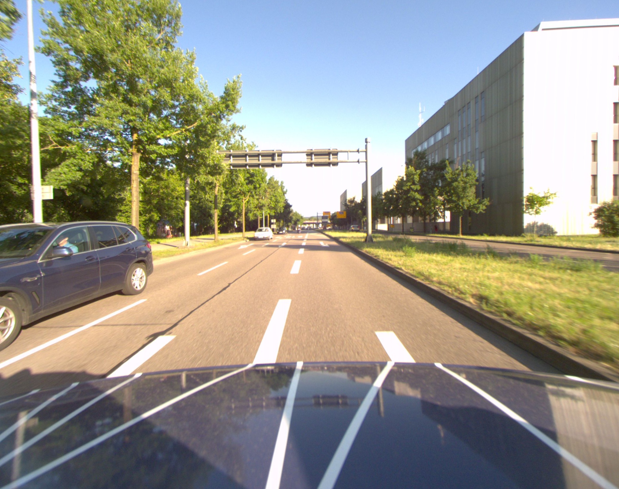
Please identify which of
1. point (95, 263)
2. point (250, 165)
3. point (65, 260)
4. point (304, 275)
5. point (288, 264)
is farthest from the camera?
point (250, 165)

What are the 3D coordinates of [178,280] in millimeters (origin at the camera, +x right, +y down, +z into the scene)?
(-4265, 1145, 8600)

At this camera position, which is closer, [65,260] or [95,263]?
[65,260]

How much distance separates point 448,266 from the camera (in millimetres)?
8978

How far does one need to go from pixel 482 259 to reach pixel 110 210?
25.3 metres

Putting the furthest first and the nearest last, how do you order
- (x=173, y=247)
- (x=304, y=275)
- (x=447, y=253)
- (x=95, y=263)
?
(x=173, y=247)
(x=447, y=253)
(x=304, y=275)
(x=95, y=263)

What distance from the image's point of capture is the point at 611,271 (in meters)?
10.1

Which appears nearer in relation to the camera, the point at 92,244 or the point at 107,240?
the point at 92,244

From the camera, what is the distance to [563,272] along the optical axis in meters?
7.67

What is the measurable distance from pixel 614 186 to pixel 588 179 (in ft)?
10.9

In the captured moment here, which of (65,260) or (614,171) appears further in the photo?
(614,171)

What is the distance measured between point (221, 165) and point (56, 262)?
1155 cm

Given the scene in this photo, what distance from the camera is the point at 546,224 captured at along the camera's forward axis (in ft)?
104

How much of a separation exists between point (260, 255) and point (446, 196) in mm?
29188

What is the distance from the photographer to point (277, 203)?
51.6 metres

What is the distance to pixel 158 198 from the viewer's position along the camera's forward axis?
32.4 metres

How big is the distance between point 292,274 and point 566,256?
15858 millimetres

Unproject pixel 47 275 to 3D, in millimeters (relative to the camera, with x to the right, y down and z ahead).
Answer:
(-4150, 490, 4113)

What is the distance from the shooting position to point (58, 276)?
431cm

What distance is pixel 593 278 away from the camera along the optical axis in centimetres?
693

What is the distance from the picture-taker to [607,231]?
27380 millimetres

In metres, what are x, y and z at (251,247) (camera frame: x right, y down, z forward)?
(-4.48, 0.20, 20.31)

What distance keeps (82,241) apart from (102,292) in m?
1.08
